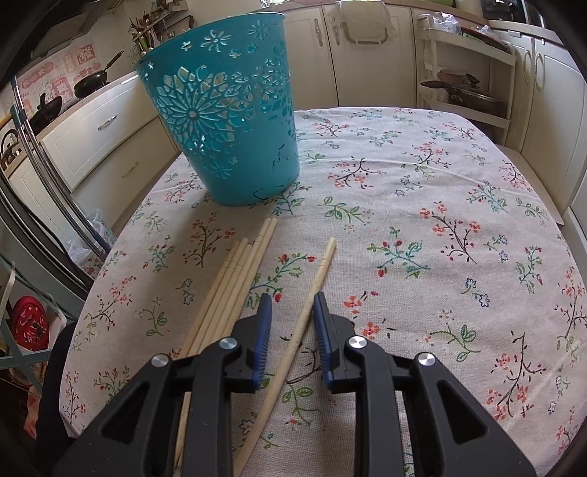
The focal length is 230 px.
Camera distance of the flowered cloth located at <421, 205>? 6.3 inches
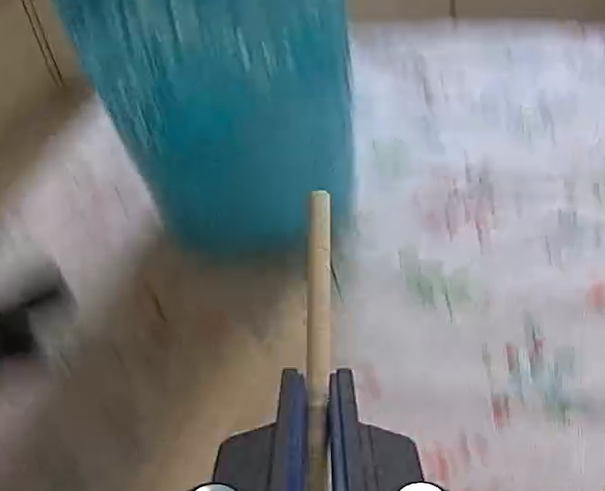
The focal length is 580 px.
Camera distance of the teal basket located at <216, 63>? 7.5 inches
